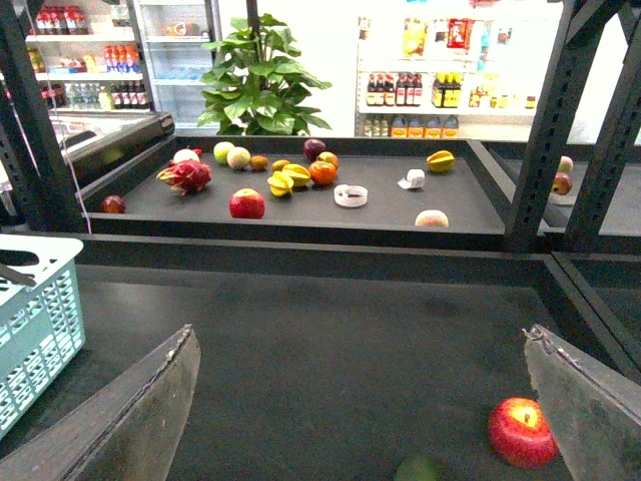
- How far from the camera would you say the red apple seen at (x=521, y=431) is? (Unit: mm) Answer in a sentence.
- The red apple seen at (x=521, y=431) sits 468mm from the camera.
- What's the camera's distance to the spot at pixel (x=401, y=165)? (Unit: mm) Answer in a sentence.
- The spot at pixel (x=401, y=165) is at a depth of 1396mm.
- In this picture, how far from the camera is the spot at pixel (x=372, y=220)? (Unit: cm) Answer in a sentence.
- The spot at pixel (x=372, y=220) lies at roughly 105.8cm from the camera.
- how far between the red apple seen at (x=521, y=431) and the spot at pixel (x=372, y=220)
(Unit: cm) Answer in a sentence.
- The distance of the red apple seen at (x=521, y=431) from the spot at pixel (x=372, y=220) is about 66.3cm.
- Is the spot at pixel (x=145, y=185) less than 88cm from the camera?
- No
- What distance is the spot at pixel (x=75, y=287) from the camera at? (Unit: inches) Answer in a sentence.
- Relative to the camera, the spot at pixel (x=75, y=287) sits at a depth of 23.7in.
